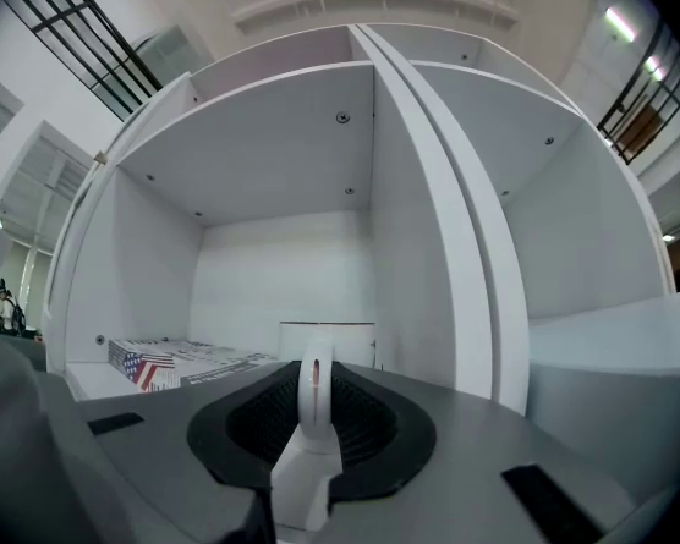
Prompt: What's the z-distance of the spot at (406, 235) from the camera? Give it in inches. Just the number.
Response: 4.5

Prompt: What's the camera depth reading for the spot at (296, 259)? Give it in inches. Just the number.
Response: 13.1

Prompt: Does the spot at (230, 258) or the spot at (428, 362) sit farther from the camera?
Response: spot at (230, 258)

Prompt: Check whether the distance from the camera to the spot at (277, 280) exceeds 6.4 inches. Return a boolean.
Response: True

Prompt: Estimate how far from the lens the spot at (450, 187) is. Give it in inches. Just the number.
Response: 2.8

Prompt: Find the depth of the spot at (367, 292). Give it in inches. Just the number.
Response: 12.1

